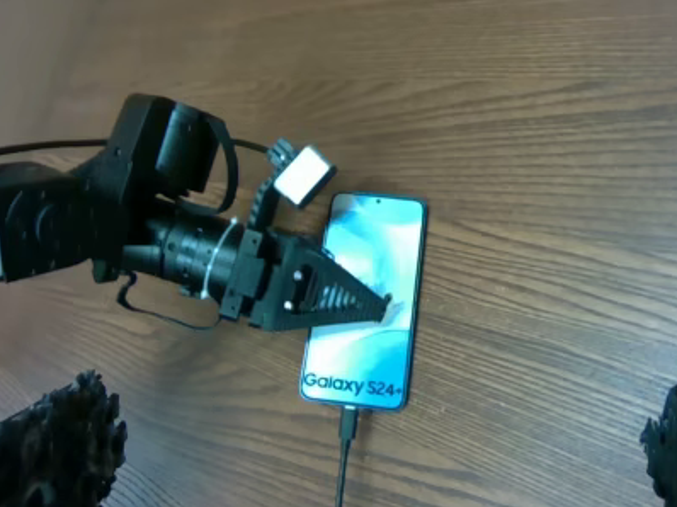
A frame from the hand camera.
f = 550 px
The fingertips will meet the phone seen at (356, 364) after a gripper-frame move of 1.2 in to the left, 7.8 in down and 9.7 in forward.
